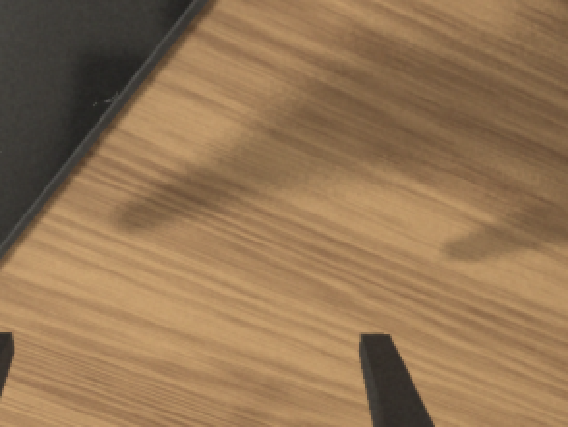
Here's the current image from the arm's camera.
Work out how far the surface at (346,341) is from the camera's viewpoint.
168 millimeters
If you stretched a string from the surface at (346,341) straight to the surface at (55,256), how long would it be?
63 millimeters
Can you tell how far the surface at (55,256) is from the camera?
156 millimeters
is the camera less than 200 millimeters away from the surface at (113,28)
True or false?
True
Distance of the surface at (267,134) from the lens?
138 millimeters
